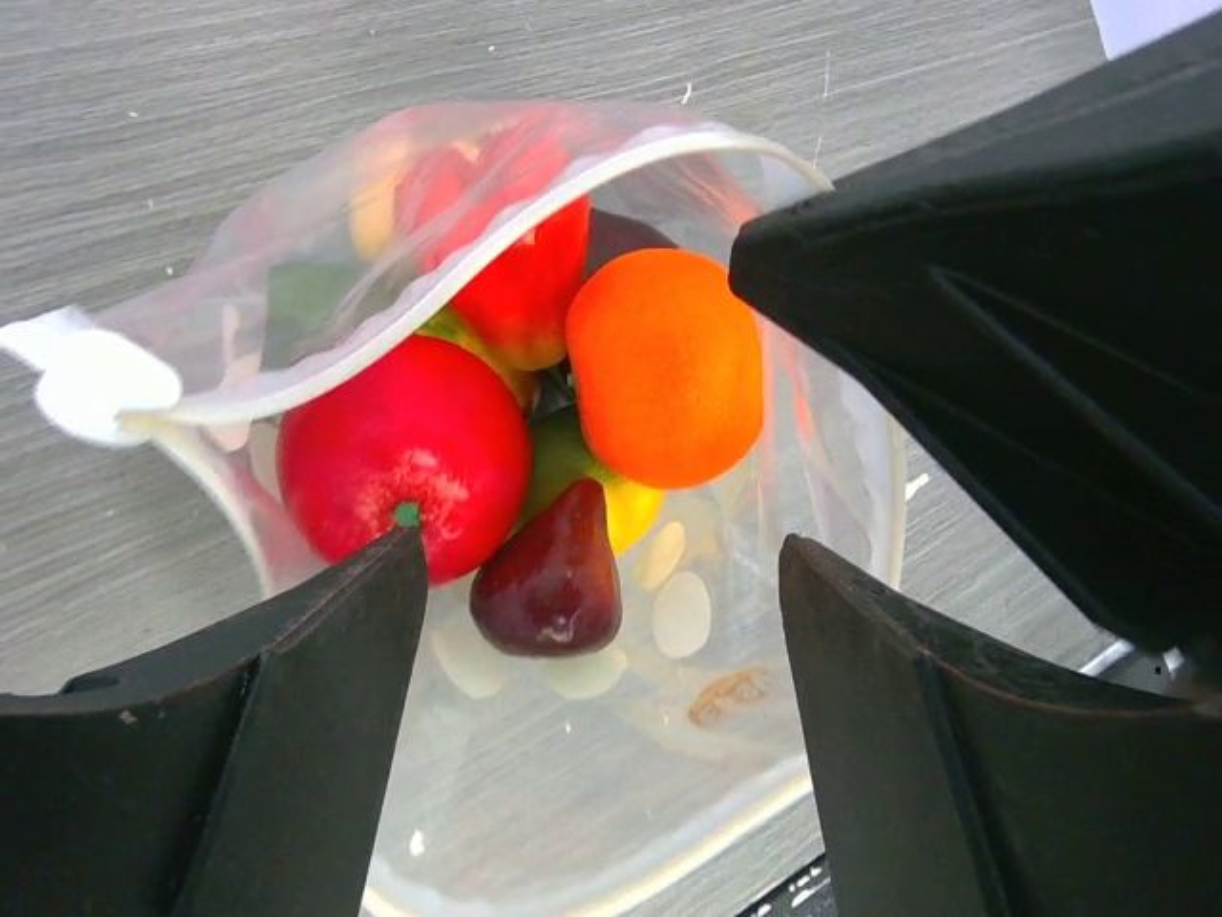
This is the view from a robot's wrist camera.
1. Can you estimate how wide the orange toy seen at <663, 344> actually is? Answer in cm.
I'd estimate 5.7 cm.
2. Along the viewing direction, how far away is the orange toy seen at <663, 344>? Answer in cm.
21.9 cm from the camera.
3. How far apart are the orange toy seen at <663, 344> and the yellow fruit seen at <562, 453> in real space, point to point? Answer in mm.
Estimated: 66 mm.
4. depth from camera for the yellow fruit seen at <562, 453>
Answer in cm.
Approximately 26.8 cm.
